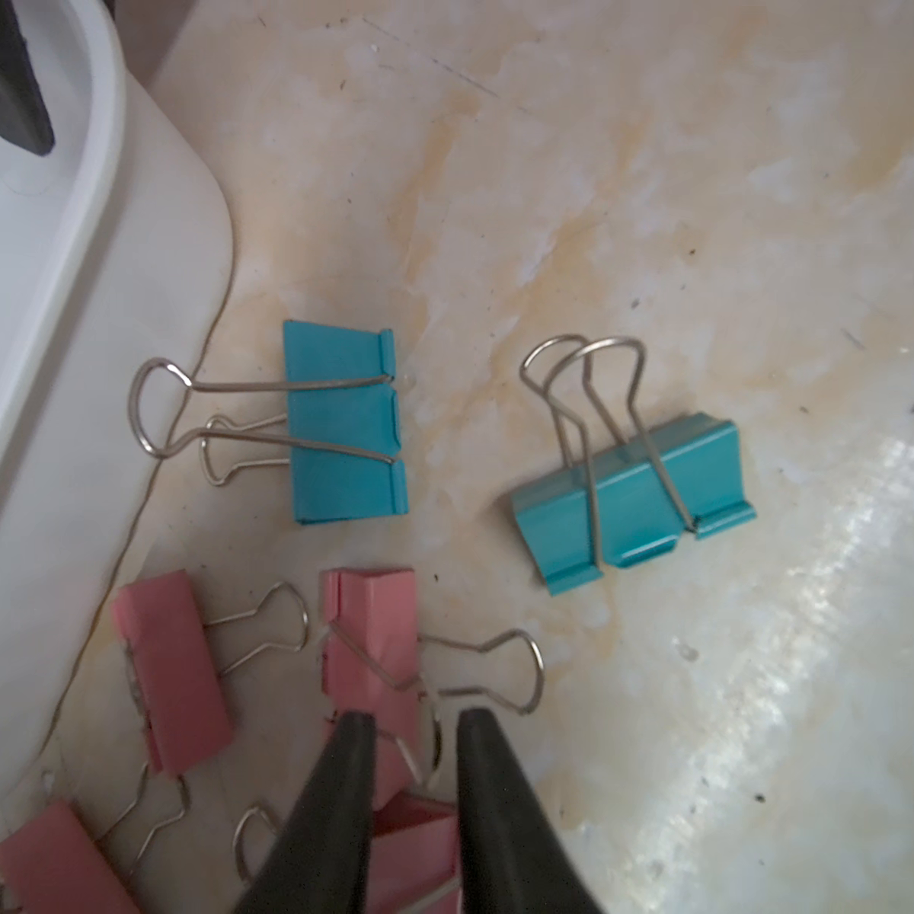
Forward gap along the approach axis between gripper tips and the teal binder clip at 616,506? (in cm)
4 cm
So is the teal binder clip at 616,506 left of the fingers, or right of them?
Right
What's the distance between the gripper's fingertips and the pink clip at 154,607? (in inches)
4 in
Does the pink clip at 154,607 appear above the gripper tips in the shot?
Yes
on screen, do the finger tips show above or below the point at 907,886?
Above
